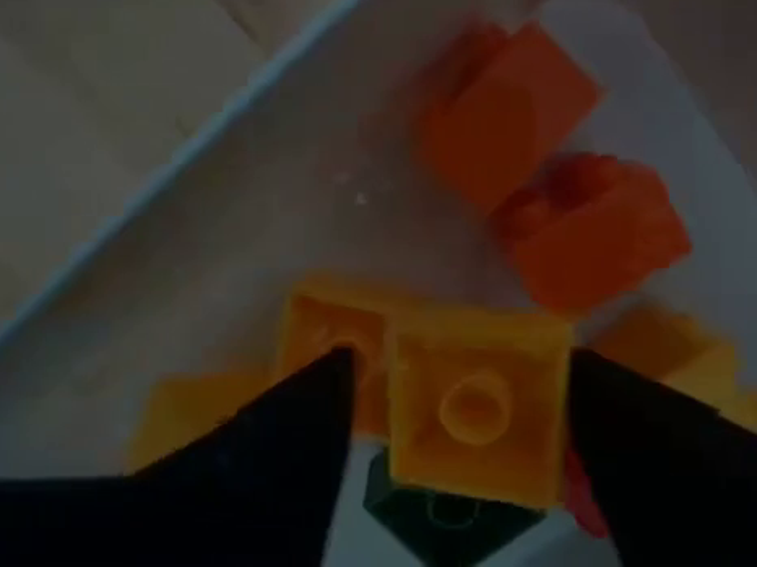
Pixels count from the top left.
**Width across the orange block near 480,369, please. [metres] Digits only.**
0.031

**Say the depth of the orange block near 480,369. [metres] Digits only.**
0.092

